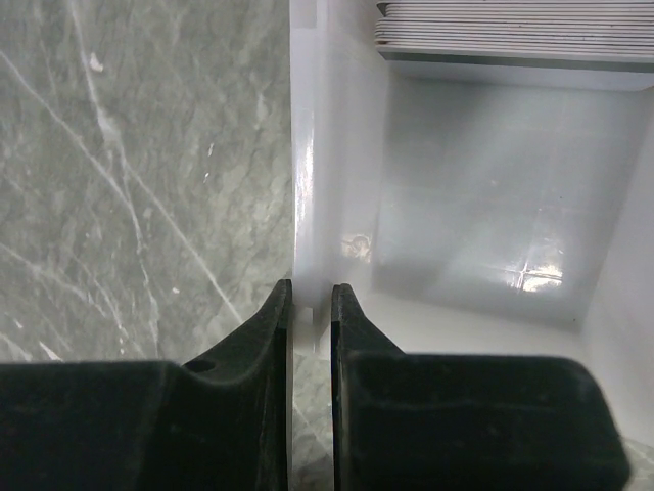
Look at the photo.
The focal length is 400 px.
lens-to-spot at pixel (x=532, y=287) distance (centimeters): 18.6
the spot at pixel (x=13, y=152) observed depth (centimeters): 26.8
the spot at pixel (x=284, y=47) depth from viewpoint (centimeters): 18.2
